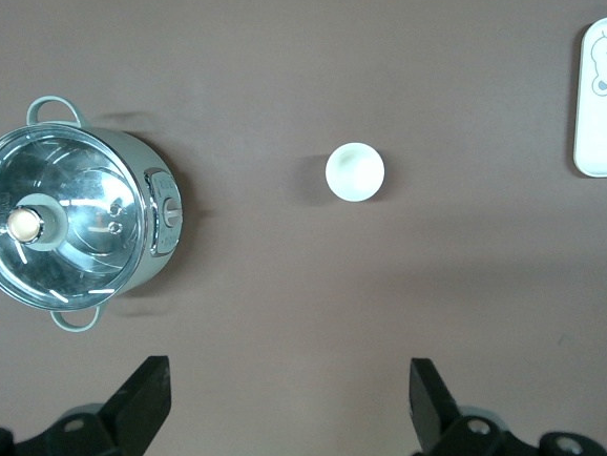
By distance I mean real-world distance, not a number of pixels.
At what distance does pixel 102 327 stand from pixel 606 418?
83.4cm

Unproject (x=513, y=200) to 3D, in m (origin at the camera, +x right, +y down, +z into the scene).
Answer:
(0.317, -0.042, 0.603)

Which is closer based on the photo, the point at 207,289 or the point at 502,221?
the point at 502,221

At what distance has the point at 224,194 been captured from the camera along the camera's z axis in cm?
63.9

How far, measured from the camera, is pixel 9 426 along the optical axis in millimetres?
724

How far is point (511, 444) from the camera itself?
0.333 feet

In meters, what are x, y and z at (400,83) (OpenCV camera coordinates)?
(0.144, -0.214, 0.595)

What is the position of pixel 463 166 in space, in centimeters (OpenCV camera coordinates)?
(24.1, -9.2, 60.3)

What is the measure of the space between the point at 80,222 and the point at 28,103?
221 mm

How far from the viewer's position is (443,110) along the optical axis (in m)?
0.59

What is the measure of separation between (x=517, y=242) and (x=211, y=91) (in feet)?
1.70

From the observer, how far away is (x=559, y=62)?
57.2 centimetres

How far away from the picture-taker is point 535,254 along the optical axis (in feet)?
2.00

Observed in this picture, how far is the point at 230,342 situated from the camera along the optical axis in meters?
0.67

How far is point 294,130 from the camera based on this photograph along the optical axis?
61.8 cm

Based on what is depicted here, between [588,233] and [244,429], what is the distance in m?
0.63

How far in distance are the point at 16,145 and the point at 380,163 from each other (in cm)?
47.3

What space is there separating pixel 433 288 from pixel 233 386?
36.4cm

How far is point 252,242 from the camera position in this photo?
0.65 m

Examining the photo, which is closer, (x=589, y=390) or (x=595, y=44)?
(x=595, y=44)
